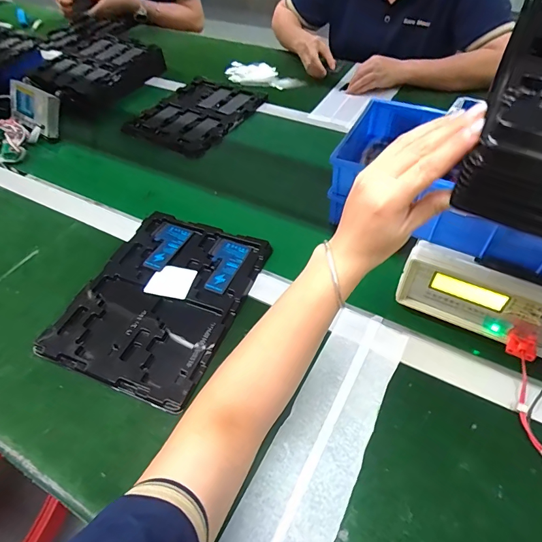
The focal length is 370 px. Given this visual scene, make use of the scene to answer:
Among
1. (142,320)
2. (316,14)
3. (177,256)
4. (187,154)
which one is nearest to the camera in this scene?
(142,320)

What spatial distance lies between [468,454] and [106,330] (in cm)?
44.2

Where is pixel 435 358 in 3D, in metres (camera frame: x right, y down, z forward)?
(0.202, 0.108, 0.458)

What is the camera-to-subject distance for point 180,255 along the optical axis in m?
0.565

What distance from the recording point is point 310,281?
33.6 centimetres

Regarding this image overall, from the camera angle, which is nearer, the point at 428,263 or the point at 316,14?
the point at 428,263

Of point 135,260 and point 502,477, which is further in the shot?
point 135,260

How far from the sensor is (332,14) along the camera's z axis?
3.315 ft

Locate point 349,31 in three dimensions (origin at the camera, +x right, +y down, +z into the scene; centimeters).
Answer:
(22.0, -67.0, 104.3)

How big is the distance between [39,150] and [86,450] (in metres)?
0.679

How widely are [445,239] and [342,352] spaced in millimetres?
179

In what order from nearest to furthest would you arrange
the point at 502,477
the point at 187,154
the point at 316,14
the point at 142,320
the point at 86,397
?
the point at 502,477
the point at 86,397
the point at 142,320
the point at 187,154
the point at 316,14

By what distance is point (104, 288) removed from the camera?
0.529 metres

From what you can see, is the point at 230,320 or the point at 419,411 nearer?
the point at 419,411

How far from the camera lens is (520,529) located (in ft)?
1.117

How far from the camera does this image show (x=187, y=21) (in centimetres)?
130.2

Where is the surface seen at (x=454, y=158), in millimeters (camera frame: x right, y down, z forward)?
(120, -74, 244)

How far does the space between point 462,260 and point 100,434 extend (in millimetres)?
443

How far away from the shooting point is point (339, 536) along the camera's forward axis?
0.342 metres

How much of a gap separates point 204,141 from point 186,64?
0.407 meters

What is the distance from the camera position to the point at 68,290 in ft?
1.853

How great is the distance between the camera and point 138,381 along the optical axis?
44.1 centimetres

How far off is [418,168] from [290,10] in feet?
3.344
